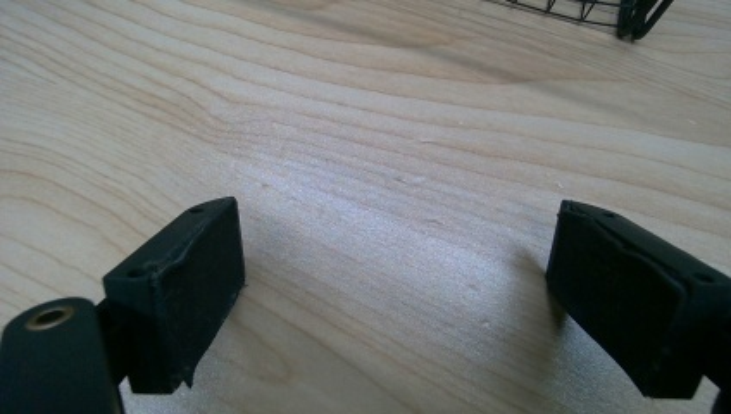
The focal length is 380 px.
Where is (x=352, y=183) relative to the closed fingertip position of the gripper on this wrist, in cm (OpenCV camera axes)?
(-1.3, -1.3, 0.1)

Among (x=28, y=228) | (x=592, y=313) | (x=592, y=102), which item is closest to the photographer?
(x=592, y=313)

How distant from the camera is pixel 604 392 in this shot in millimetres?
88

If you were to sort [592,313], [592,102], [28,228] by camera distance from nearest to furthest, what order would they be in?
[592,313] → [28,228] → [592,102]

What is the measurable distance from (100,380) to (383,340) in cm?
6.0

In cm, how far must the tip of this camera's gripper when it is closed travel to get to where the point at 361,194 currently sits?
1.4

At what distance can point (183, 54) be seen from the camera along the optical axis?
0.452 feet

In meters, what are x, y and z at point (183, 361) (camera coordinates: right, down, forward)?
(-0.031, 0.027, 0.065)

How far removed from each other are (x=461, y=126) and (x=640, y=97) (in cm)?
6.6

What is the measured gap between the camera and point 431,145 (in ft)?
0.393

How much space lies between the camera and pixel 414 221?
0.353 feet

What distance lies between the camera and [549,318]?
96 mm

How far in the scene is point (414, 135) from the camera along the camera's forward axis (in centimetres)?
12.1

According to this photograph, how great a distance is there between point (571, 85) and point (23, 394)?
15.8 cm

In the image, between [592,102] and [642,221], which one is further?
[592,102]

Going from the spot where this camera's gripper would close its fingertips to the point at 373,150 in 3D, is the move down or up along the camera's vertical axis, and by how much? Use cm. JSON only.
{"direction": "up", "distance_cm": 2.4}

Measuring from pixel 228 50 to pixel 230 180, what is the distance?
5.7 centimetres

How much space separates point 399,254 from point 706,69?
0.442 ft

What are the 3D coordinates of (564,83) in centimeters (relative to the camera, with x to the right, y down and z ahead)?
(7.1, -4.4, 13.2)

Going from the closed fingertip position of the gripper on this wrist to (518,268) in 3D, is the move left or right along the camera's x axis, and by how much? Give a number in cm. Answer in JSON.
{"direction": "right", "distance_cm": 3.3}

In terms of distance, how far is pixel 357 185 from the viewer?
113 millimetres

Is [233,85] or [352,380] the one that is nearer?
[352,380]

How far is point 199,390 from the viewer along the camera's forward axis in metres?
0.088

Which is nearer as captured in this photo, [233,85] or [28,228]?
[28,228]

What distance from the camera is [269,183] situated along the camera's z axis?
11.3 centimetres

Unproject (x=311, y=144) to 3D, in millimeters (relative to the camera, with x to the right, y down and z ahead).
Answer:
(-17, -20, 120)

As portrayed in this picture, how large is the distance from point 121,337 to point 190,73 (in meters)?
0.103
